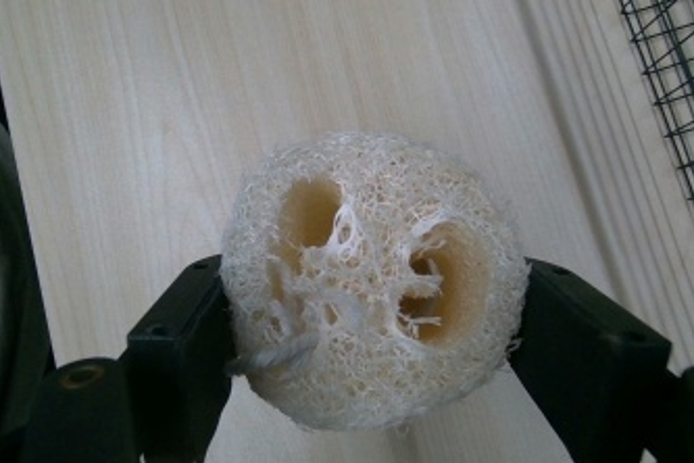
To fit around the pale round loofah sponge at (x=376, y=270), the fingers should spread 5 cm.
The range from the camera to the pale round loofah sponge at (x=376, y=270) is 7 cm.
